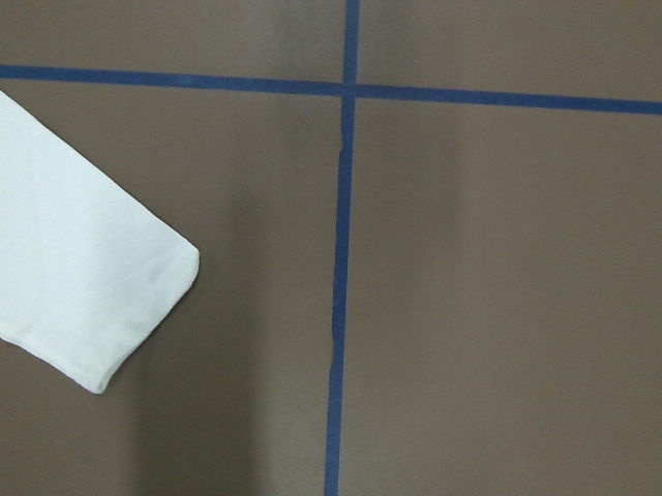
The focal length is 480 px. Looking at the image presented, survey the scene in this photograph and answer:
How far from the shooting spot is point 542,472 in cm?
34.9

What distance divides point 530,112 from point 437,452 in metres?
0.261

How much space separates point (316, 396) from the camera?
13.62 inches

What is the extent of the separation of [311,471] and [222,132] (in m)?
0.254

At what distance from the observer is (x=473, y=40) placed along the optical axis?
35.9 cm

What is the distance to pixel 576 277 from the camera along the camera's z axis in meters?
0.356

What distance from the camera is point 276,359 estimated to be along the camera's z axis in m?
0.346

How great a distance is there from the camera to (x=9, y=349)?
34.1cm

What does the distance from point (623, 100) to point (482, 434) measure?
0.893 feet

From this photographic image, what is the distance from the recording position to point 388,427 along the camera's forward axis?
1.138 ft

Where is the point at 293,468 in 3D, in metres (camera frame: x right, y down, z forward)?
(-0.028, 0.160, 0.343)

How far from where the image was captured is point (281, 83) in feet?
1.160

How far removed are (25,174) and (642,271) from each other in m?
0.460

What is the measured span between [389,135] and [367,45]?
69mm

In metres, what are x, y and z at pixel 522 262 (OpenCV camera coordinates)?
(0.141, 0.012, 0.355)

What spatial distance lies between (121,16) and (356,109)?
186mm

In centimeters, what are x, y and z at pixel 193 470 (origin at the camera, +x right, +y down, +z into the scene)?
(-9.9, 16.0, 34.1)

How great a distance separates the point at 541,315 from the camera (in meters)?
0.354
